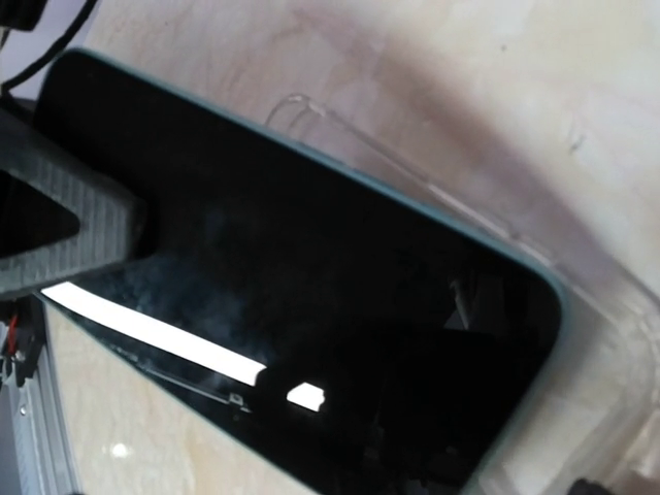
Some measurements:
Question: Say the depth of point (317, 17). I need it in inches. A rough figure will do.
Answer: 8 inches

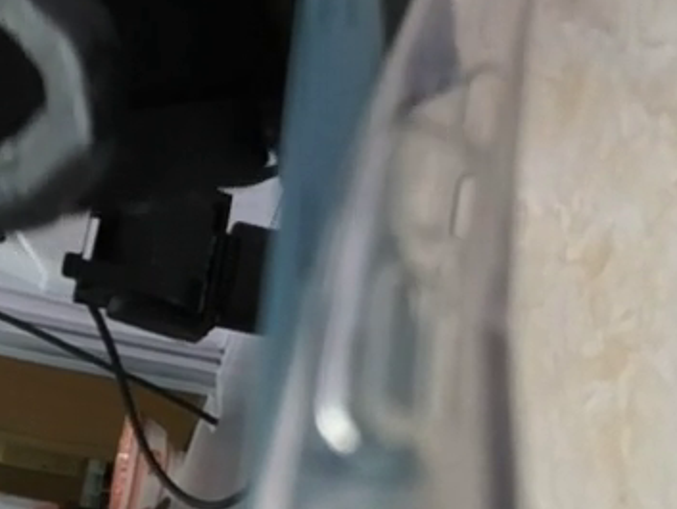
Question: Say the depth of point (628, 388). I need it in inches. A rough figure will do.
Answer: 11 inches

